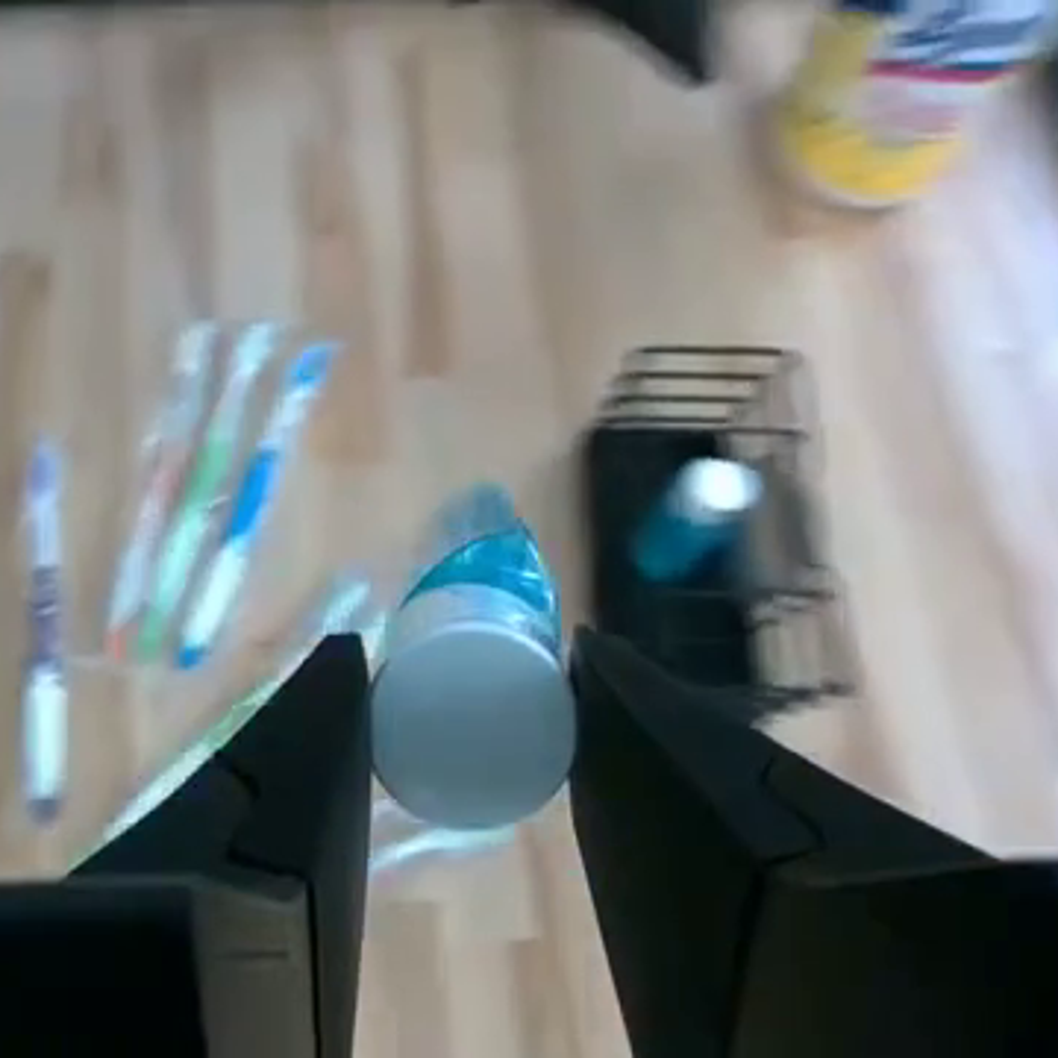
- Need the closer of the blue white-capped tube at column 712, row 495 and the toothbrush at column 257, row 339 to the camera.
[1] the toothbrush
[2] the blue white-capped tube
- 2
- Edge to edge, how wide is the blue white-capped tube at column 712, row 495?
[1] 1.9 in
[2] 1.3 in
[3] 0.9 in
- 2
